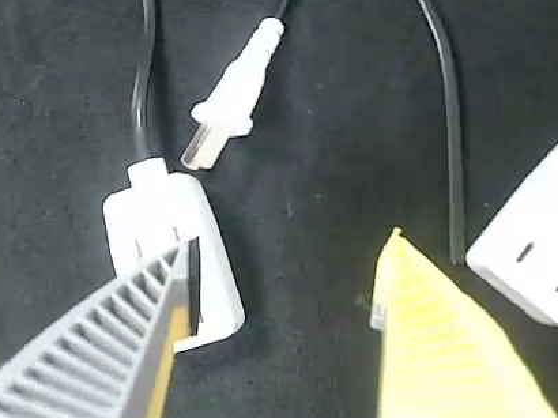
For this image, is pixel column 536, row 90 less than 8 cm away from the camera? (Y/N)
N

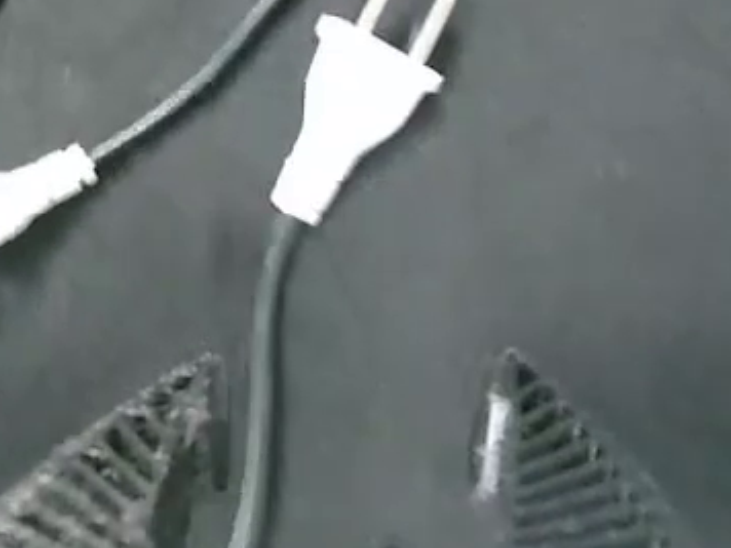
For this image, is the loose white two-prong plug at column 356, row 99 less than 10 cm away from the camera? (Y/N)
N

